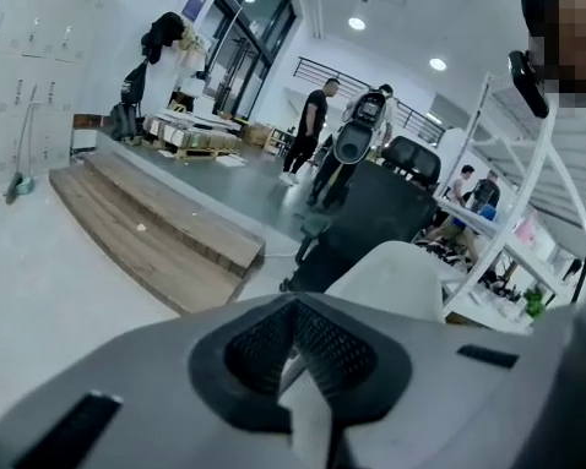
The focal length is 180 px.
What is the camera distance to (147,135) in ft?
4.847

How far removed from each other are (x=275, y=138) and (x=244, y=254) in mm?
4924

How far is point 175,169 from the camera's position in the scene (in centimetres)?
138.4

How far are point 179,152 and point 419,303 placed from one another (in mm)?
2079

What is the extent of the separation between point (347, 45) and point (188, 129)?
6502 mm

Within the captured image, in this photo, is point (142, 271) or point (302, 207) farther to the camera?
point (302, 207)

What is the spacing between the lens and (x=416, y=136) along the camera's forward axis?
486.6 cm

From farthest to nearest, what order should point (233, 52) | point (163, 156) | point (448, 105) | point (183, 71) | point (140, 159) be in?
point (448, 105), point (233, 52), point (183, 71), point (163, 156), point (140, 159)

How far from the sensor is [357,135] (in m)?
1.459

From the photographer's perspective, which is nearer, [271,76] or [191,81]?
[191,81]

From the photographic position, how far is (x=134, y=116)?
1306mm

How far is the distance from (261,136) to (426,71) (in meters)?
5.757

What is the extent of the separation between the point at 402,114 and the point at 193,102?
20.108 feet

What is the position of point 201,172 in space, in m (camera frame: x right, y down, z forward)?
(-0.876, -0.575, 1.573)

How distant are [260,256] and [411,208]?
1.049 m

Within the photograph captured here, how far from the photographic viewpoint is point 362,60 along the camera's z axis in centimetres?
421.1

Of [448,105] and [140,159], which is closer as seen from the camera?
[140,159]

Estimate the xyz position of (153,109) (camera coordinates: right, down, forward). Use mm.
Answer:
(-1916, -1618, 1767)

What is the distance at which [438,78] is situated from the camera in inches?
141.85

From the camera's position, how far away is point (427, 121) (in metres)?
4.597

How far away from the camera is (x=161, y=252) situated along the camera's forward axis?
3.027ft

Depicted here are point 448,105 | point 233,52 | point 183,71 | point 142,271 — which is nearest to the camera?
point 142,271

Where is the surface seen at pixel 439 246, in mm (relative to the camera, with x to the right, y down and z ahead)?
(1168, 137, 1263)
